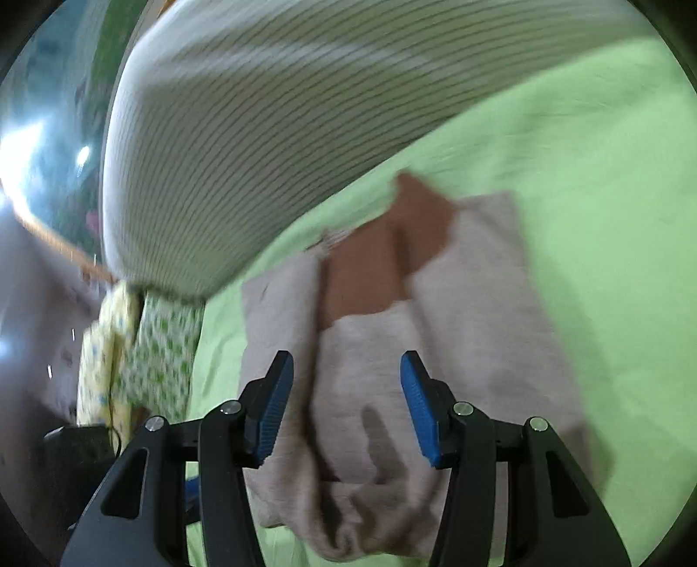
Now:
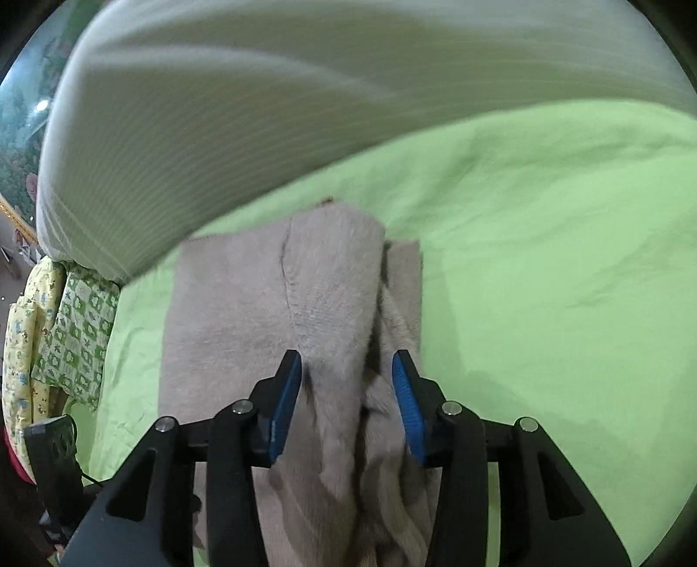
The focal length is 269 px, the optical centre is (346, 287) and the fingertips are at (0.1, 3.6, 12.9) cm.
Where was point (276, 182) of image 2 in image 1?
[368, 165]
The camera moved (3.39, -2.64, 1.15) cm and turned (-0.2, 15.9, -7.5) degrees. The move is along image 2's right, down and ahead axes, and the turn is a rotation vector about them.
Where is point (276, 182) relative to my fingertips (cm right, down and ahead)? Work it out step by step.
Same point in image 1: (368, 165)
Lens distortion: too large to triangulate
Estimated depth ≈ 28.7 cm
Right of the camera ≈ -8.1 cm
Down from the camera ≈ -12.0 cm
Offset = (right, down, depth) − fingertips = (-8.1, -12.0, 28.7) − (0.1, 3.6, 12.9) = (-8.2, -15.6, 15.8) cm
Would the fingertips close on that exact spot? no
